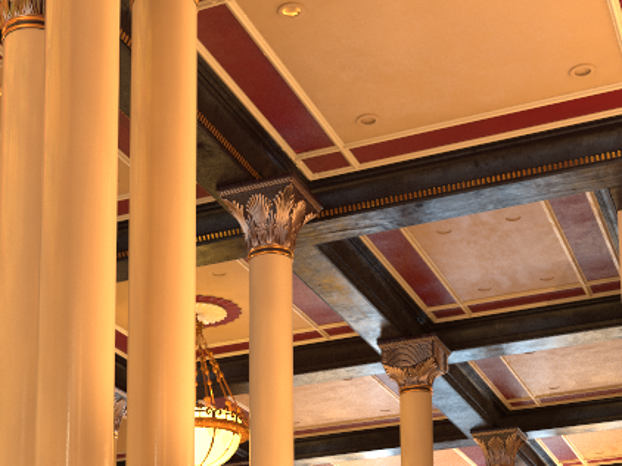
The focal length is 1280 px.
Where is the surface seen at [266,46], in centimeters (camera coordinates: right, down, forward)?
(-34, -123, 949)

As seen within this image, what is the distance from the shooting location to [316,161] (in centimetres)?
1107

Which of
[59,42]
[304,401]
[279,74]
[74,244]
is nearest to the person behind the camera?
[74,244]

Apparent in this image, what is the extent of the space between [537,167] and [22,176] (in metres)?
4.88

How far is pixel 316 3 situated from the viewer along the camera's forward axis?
358 inches

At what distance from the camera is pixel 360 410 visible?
17.7 m

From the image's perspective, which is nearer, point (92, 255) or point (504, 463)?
point (92, 255)

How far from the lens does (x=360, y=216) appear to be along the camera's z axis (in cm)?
1131

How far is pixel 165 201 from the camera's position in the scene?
22.5ft

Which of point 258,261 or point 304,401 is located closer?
point 258,261

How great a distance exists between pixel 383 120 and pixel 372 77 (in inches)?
24.9

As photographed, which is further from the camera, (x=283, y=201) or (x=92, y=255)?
(x=283, y=201)

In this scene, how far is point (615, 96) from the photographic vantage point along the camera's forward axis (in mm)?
10308

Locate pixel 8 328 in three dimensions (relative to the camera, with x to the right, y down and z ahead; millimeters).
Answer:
(-1614, 491, 6906)

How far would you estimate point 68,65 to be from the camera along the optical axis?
247 inches

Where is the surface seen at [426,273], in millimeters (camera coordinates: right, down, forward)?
(1158, 417, 13326)

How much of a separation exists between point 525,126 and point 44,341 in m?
5.79

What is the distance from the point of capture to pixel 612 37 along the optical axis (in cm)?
959

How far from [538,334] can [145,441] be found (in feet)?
28.2

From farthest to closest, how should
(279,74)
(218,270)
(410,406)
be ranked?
(410,406) > (218,270) > (279,74)

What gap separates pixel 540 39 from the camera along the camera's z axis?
31.4 feet

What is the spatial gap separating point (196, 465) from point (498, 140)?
15.5 feet

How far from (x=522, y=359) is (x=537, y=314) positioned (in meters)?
1.72
